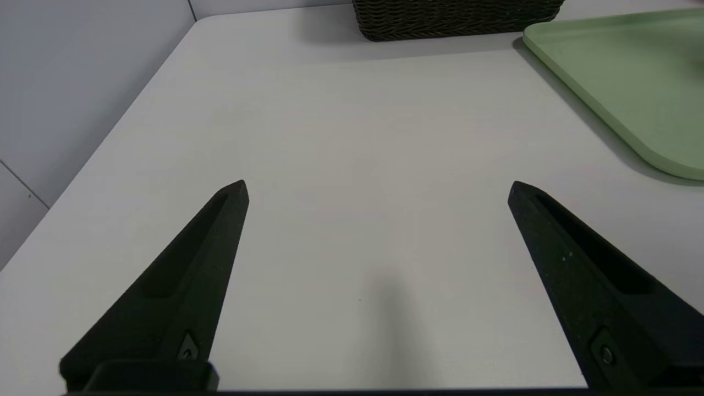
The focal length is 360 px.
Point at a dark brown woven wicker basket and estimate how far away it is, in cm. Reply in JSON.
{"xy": [392, 20], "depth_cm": 41.3}
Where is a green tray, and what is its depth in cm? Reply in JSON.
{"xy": [624, 58], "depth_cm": 35.8}
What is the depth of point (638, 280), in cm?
7.7
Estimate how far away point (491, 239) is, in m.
0.217
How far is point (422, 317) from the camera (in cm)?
18.6
